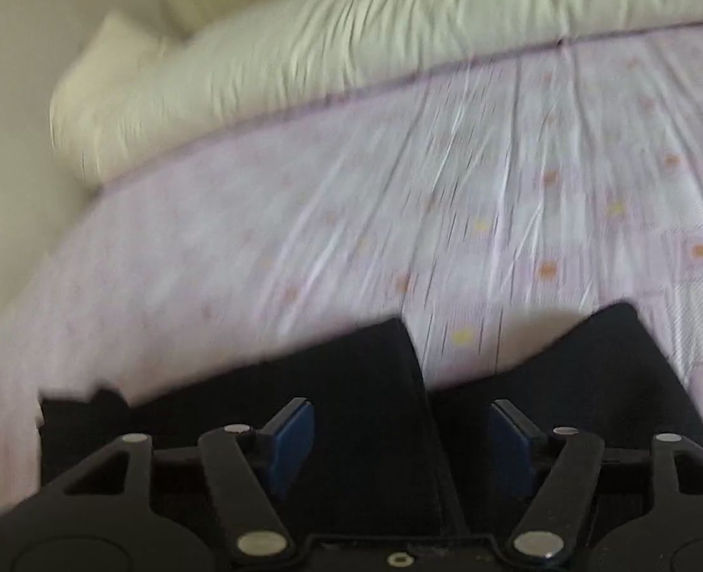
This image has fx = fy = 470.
Q1. Point to the rumpled cream duvet, then give the depth in mm. Answer "missing" if you can't see it.
A1. (x=454, y=6), 398 mm

Q2. what is distance of point (x=175, y=92) to the camera
Answer in mm.
A2. approx. 610 mm

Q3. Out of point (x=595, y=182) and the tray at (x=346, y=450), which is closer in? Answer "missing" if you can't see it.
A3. missing

